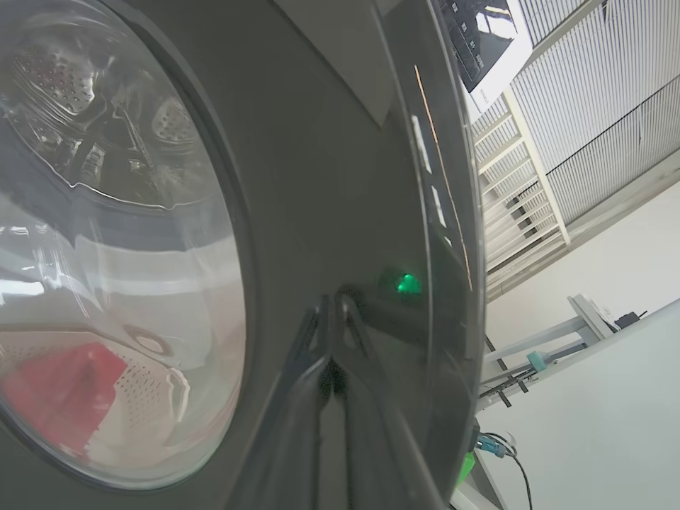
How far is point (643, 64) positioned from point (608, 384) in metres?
1.560

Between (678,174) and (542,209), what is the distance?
877mm

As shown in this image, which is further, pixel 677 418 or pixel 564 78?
pixel 564 78

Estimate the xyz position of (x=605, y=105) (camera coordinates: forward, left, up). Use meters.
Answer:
(1.801, -1.400, 0.789)

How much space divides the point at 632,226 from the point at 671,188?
0.311 metres

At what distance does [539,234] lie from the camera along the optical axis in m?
2.421

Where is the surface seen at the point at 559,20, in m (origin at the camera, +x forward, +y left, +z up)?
(1.454, -0.929, 0.996)

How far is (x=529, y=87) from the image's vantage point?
163.0 cm

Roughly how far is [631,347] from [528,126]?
1153 mm

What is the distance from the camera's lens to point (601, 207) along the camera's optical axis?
94.08 inches

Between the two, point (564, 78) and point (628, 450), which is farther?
point (564, 78)

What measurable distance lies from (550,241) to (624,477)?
5.555 ft

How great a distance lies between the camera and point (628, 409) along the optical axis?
1178mm

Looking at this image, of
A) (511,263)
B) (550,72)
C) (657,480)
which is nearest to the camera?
(657,480)

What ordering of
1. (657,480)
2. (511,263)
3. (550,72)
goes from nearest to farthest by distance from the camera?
(657,480) < (550,72) < (511,263)

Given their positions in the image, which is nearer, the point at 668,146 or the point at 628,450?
the point at 628,450

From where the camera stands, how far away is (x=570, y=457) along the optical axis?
124.0 cm

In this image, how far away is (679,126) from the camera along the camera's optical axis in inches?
79.85

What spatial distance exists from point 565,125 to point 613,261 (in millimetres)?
1005

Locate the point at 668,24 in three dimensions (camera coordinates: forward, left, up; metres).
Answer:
(1.517, -1.494, 1.053)

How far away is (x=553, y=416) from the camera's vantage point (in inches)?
51.90

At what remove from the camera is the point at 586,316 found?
1.402 meters

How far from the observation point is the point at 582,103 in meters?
1.767
